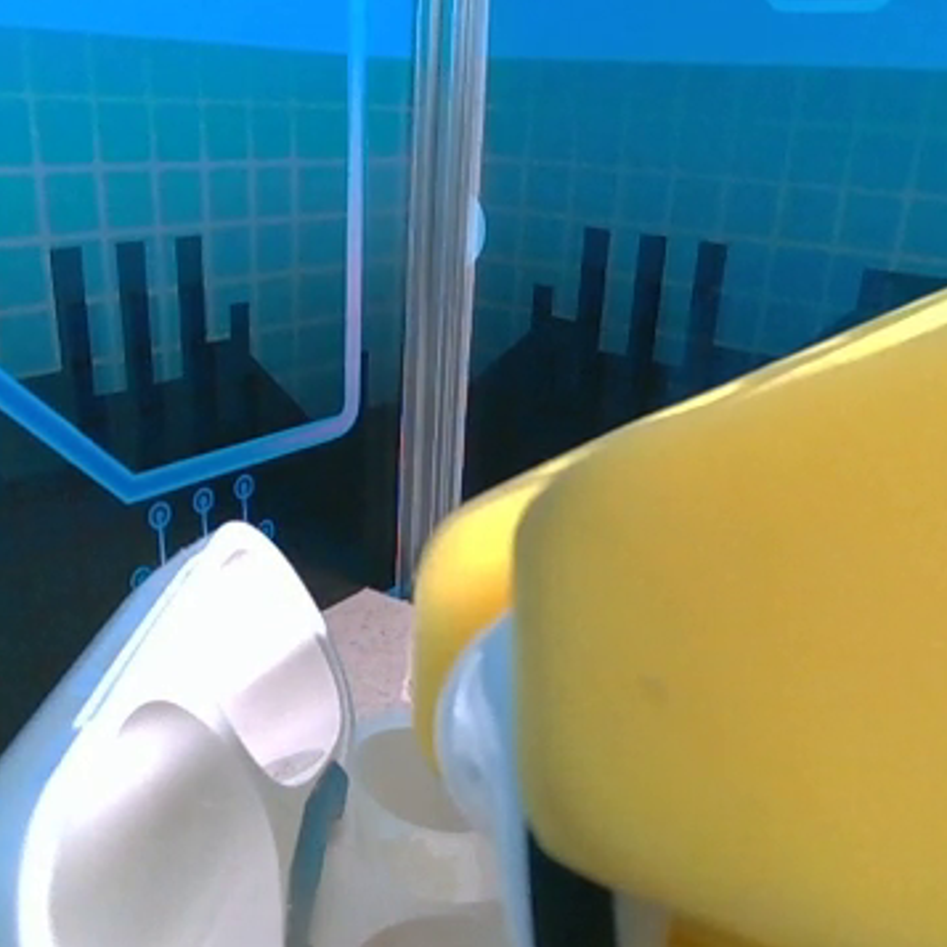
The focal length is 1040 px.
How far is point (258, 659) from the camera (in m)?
0.08
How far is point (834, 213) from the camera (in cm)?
62.6
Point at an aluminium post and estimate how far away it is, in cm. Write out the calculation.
Location: (444, 248)
Edges: (408, 259), (474, 262)
Size in pixels = √((474 − 408)² + (262 − 259)²) = 66 px
True size ≈ 5.0 cm
Distance = focal length × true size / size in pixels = 1040 × 5.0 / 66 = 78.8 cm
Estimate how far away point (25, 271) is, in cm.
54.5
